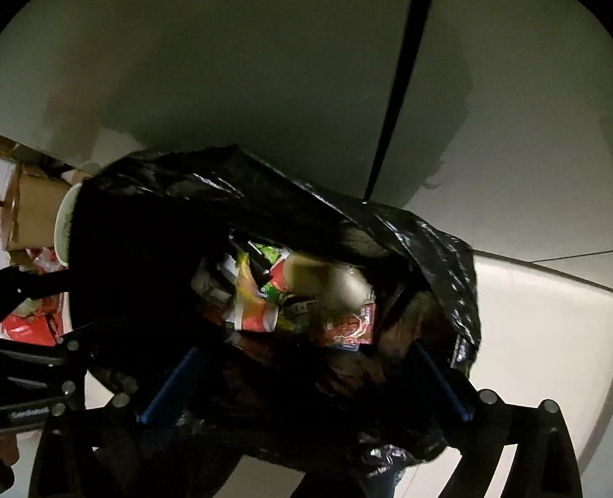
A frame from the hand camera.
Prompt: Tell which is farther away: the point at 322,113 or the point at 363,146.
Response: The point at 363,146

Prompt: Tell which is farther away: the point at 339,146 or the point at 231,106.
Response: The point at 339,146

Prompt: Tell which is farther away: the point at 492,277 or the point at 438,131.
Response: The point at 492,277

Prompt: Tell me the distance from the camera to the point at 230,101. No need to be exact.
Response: Approx. 13 centimeters

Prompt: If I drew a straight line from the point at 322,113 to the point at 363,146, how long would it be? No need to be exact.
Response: Approx. 4 centimeters

